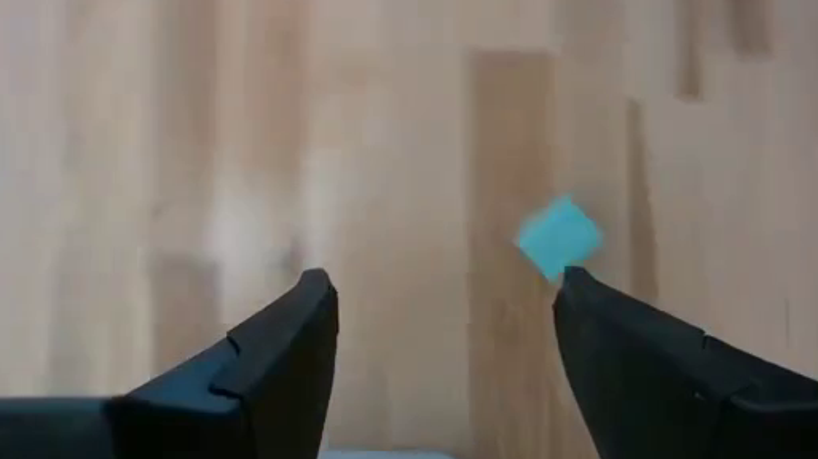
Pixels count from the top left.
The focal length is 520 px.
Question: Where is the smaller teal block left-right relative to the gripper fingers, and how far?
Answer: 74mm right

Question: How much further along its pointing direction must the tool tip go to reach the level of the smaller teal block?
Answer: 155mm

